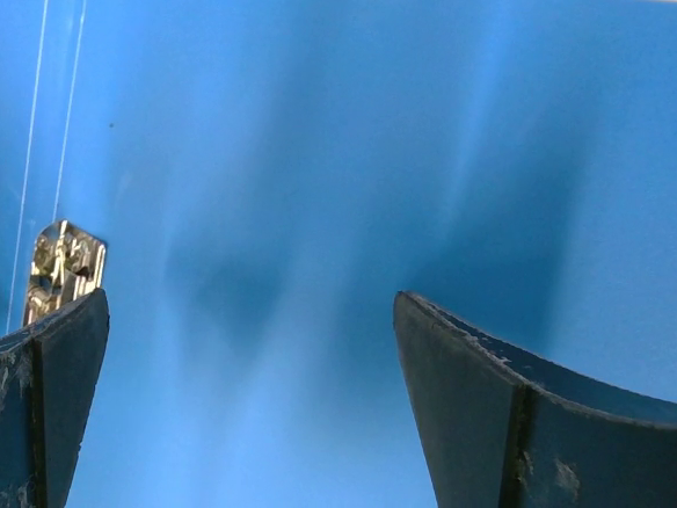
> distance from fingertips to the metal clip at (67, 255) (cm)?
Distance is 9.2 centimeters.
